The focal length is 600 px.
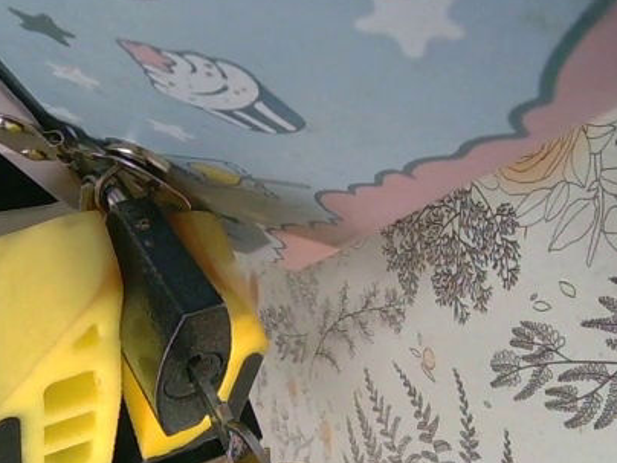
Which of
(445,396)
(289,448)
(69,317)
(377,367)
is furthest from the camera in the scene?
(289,448)

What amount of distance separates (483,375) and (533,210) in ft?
0.173

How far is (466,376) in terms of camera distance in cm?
18.5

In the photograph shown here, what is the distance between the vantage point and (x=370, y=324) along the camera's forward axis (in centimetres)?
25.2

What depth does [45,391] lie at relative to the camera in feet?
0.322

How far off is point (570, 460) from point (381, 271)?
10.9 centimetres

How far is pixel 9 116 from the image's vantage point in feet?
0.313

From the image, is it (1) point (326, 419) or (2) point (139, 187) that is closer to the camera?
(2) point (139, 187)

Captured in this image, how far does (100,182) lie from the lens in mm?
105

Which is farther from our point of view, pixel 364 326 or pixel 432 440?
pixel 364 326

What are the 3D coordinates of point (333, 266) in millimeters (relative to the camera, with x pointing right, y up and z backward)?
(12, -17, -289)

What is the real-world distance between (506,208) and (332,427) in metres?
0.178

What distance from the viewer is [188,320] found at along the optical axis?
0.284 ft

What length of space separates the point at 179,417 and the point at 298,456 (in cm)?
28.2

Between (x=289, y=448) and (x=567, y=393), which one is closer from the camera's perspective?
(x=567, y=393)

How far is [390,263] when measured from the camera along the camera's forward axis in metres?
0.233

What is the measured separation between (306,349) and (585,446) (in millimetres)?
209

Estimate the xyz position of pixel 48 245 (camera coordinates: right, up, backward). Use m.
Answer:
(-0.045, -0.002, -0.099)

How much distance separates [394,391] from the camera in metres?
0.233

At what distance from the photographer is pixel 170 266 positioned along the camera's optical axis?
9.1 centimetres

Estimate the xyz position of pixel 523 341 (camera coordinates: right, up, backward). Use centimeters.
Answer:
(5.6, -2.9, -16.0)

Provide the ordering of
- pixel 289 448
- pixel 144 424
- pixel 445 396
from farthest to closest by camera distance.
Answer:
pixel 289 448, pixel 445 396, pixel 144 424
